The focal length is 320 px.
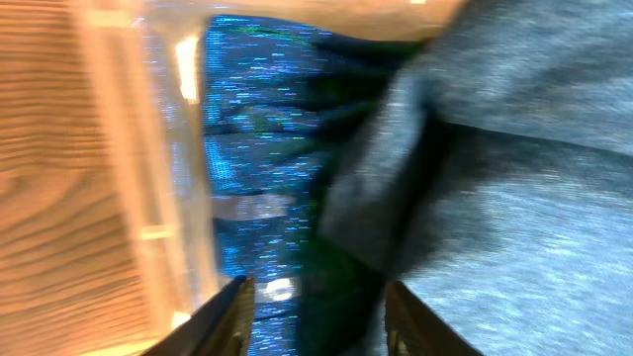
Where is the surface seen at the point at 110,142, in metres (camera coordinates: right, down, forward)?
(-0.118, -0.020, 0.180)

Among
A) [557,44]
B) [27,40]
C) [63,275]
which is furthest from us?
[63,275]

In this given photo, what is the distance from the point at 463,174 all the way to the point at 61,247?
0.218 m

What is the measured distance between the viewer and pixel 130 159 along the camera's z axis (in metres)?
0.186

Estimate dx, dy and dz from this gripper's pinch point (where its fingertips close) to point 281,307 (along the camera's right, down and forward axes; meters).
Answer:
(-0.019, 0.035, 0.077)

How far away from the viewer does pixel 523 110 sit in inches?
3.39

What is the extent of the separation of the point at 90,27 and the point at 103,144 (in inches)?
2.40

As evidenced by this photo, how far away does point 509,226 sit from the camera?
9.5cm

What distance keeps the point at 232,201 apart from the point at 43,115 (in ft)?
0.361

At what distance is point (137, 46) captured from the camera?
0.563 feet

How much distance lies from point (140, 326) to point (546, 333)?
237 mm

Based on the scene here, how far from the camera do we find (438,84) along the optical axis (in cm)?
9.5

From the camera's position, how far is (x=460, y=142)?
105 mm

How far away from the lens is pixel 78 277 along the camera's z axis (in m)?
0.195

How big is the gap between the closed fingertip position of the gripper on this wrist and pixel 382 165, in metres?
0.053

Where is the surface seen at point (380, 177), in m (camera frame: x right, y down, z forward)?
(0.024, -0.001, 0.124)

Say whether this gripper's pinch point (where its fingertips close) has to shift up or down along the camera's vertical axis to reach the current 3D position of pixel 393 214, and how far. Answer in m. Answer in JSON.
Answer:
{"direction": "up", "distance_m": 0.019}

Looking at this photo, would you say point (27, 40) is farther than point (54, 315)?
No

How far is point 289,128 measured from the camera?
0.154 m

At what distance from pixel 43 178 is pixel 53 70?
58mm

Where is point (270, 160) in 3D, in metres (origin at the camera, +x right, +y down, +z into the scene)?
(-0.023, -0.009, 0.154)

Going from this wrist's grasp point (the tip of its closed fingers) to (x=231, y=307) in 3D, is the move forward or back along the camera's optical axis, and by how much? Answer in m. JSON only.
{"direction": "back", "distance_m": 0.021}

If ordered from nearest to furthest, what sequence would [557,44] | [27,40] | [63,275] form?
[557,44]
[27,40]
[63,275]

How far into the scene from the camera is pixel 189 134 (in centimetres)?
19.4

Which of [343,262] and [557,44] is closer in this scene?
[557,44]

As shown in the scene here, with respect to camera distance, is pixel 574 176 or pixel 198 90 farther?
pixel 198 90

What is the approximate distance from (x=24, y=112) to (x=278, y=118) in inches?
5.17
